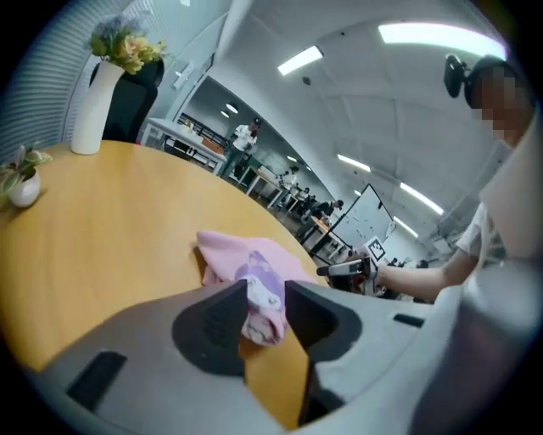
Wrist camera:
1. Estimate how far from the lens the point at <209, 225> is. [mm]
297 mm.
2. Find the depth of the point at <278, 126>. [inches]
133.1 in.
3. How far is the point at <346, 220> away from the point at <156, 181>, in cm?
200.2 cm.
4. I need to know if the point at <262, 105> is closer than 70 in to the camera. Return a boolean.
False
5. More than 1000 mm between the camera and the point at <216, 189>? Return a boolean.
False
